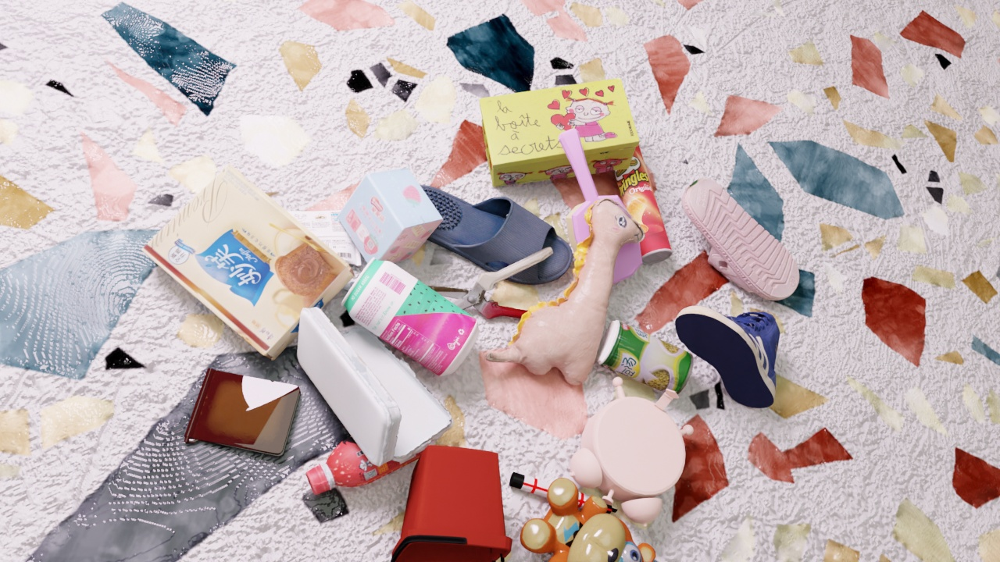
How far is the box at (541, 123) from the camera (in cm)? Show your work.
Edges: (485, 142), (633, 121)
Physical size across the line of sight ≈ 22.6 cm
Size in pixels = √((633 - 485)² + (142 - 121)²) = 149 px
Focal length ≈ 720 px
Depth = focal length · physical size / size in pixels = 720 · 22.6 / 149 = 109.2 cm
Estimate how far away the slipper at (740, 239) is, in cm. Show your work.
Edges: (683, 193), (790, 295)
Physical size across the line of sight ≈ 23.2 cm
Size in pixels = √((790 - 683)² + (295 - 193)²) = 148 px
Depth = focal length · physical size / size in pixels = 720 · 23.2 / 148 = 112.9 cm
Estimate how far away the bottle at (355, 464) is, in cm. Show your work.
Edges: (307, 477), (418, 455)
Physical size across the line of sight ≈ 13.5 cm
Size in pixels = √((418 - 307)² + (477 - 455)²) = 113 px
Depth = focal length · physical size / size in pixels = 720 · 13.5 / 113 = 86.0 cm
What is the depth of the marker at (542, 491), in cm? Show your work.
Edges: (509, 479), (616, 511)
Physical size across the line of sight ≈ 14.2 cm
Size in pixels = √((616 - 509)² + (511 - 479)²) = 112 px
Depth = focal length · physical size / size in pixels = 720 · 14.2 / 112 = 91.3 cm
